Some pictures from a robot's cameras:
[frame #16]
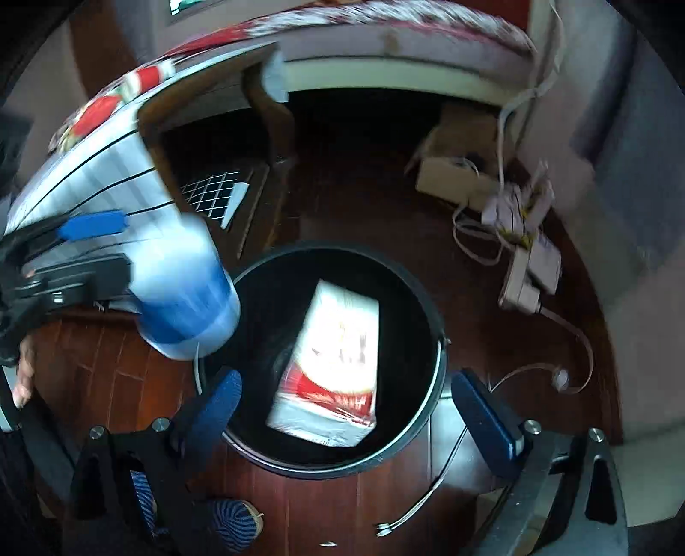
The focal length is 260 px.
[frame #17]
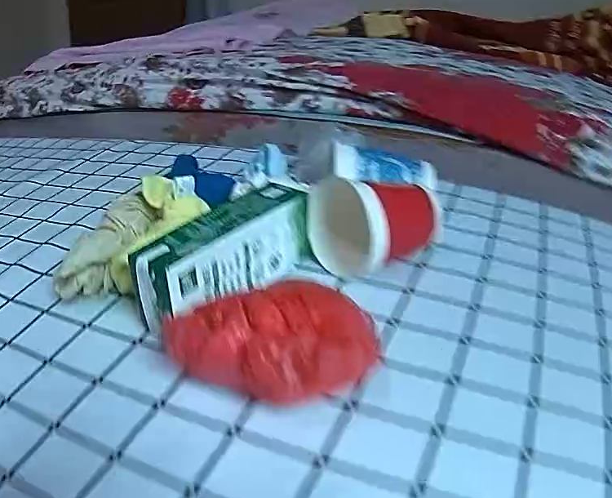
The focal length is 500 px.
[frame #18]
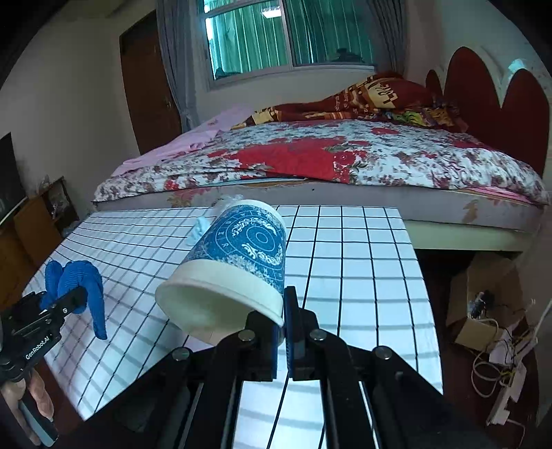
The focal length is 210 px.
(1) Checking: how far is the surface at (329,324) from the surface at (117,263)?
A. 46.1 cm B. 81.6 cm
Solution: A. 46.1 cm
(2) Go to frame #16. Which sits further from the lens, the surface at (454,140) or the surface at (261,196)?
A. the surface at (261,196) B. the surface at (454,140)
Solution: B. the surface at (454,140)
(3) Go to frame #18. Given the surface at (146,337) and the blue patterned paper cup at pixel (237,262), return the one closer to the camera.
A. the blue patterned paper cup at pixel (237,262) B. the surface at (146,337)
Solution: A. the blue patterned paper cup at pixel (237,262)
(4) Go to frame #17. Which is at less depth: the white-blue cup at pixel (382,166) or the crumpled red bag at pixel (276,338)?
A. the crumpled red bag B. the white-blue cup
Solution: A. the crumpled red bag
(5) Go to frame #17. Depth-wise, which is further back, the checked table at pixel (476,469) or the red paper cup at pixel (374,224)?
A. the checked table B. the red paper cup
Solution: B. the red paper cup
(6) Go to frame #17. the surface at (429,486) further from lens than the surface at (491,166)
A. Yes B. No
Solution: B. No
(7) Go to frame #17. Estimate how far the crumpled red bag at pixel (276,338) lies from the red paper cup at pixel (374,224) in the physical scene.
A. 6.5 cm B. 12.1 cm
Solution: B. 12.1 cm
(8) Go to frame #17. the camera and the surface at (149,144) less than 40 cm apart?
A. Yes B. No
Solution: B. No
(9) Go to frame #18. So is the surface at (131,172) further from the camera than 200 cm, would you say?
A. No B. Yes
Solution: A. No
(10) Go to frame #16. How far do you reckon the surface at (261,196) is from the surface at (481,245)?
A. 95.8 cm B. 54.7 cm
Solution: B. 54.7 cm
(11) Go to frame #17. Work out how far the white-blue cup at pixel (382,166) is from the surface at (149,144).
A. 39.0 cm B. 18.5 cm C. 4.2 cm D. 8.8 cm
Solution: A. 39.0 cm
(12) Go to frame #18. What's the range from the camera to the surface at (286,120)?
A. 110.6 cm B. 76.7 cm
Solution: A. 110.6 cm
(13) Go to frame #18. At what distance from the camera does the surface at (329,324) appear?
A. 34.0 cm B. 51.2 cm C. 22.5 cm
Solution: C. 22.5 cm
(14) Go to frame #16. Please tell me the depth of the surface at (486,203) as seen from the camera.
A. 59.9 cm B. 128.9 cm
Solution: A. 59.9 cm
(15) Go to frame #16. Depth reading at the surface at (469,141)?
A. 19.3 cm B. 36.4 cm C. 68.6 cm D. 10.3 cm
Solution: C. 68.6 cm
